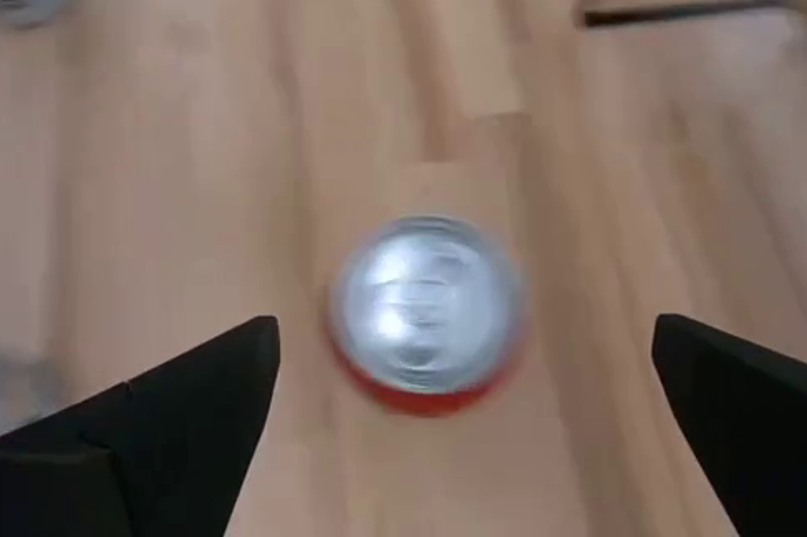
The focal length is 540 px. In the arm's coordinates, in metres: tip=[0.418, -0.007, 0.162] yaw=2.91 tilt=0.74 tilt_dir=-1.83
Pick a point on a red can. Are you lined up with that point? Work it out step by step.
Red can: pixel (426, 317)
Where the gripper would land if it went straight down: (455, 370)
Offset right in the picture ≈ -0.008 m
Offset up in the picture ≈ 0.016 m
Picture right, in the arm's axes = (cos(yaw), sin(yaw)) = (cos(2.91), sin(2.91)) = (-0.973, 0.230)
Picture up, in the arm's axes = (-sin(yaw), cos(yaw)) = (-0.230, -0.973)
Move = offset right × picture right + offset up × picture up = -0.008 × (-0.973, 0.230) + 0.016 × (-0.230, -0.973) = (0.004, -0.017) m
Goal = tip + move = (0.418, -0.007) + (0.004, -0.017) = (0.422, -0.024) m
Length of the move = √(0.004² + (-0.017)²) = 0.017 m
Lined up (within 0.02 m)? 0.017 < 0.02, so yes
